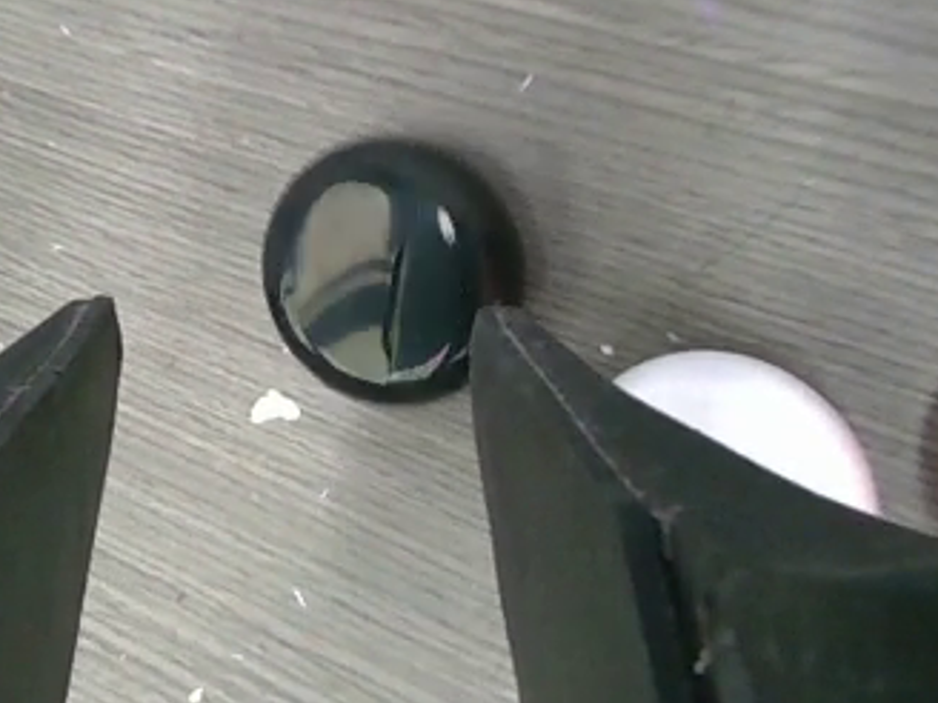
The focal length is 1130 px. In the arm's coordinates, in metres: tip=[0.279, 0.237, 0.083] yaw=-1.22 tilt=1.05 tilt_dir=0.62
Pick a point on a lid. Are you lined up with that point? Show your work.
Lid: pixel (390, 238)
Spot straight below the gripper: (412, 328)
Offset right in the image ≈ -0.004 m
Offset up in the image ≈ 0.015 m
Image right, in the arm's axes = (cos(yaw), sin(yaw)) = (cos(-1.22), sin(-1.22)) = (0.344, -0.939)
Image up, in the arm's axes = (-sin(yaw), cos(yaw)) = (0.939, 0.344)
Move = offset right × image right + offset up × image up = -0.004 × (0.344, -0.939) + 0.015 × (0.939, 0.344) = (0.013, 0.009) m
Goal = tip + move = (0.279, 0.237) + (0.013, 0.009) = (0.292, 0.246) m
Distance to move = √(0.013² + 0.009²) = 0.016 m
Lined up (within 0.02 m)? 0.016 < 0.02, so yes
